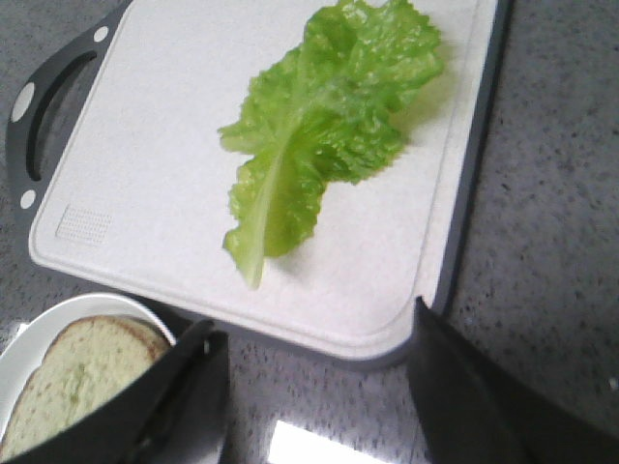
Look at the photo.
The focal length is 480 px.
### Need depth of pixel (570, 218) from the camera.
about 204 millimetres

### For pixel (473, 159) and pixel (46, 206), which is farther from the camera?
pixel (46, 206)

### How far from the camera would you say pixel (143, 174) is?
about 321 millimetres

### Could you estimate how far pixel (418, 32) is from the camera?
about 234 millimetres

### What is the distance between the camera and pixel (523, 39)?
about 242 millimetres

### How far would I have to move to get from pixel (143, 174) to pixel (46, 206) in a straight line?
about 89 millimetres

